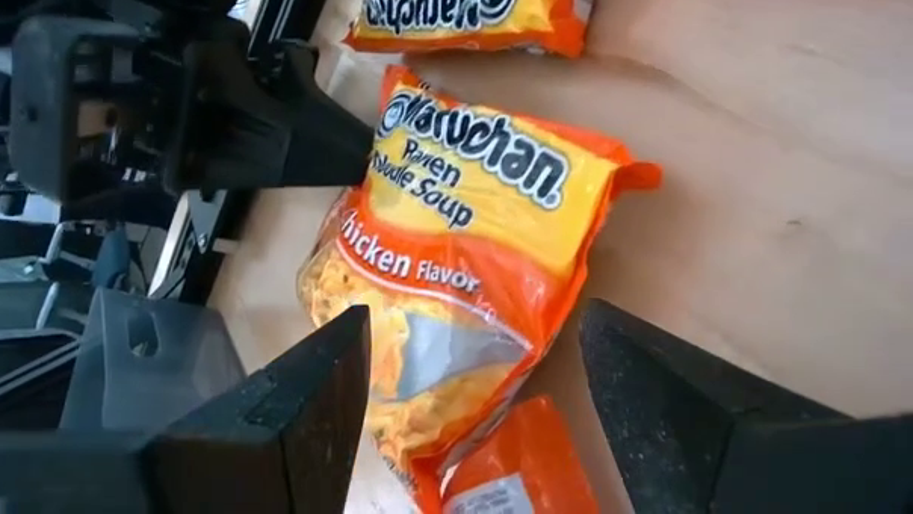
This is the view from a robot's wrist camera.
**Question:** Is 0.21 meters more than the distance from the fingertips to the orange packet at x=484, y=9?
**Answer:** yes

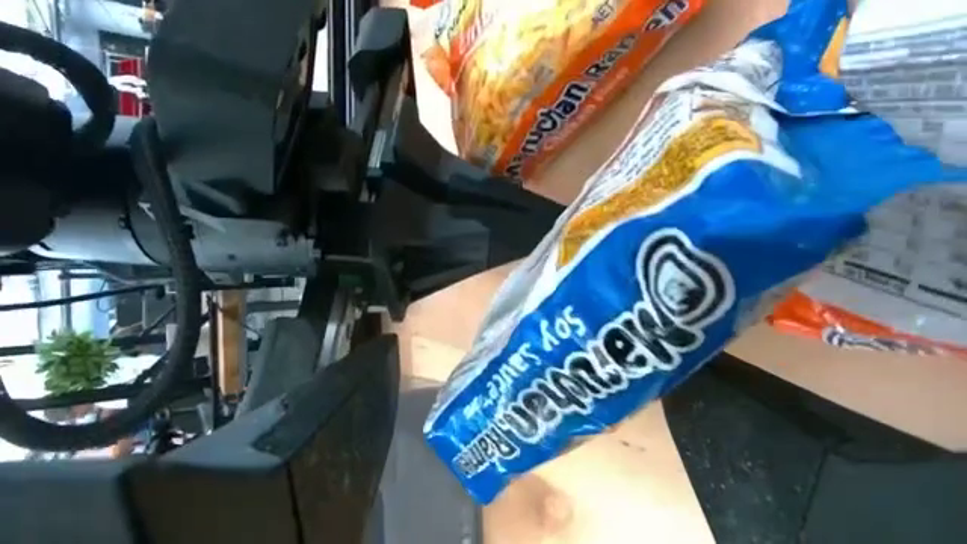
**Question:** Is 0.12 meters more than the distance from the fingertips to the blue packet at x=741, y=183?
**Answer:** yes

